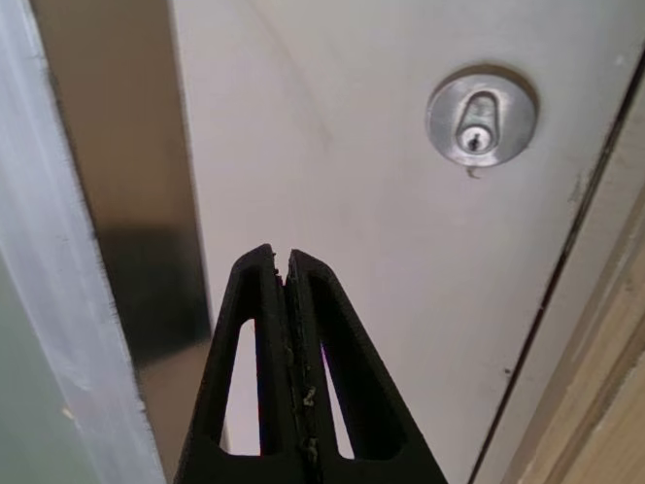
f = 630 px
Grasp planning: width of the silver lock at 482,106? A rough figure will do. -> 2 inches
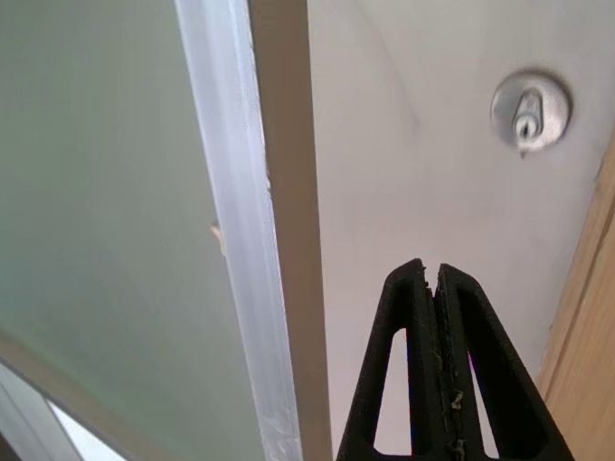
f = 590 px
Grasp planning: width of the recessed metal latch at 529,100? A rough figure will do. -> 2 inches
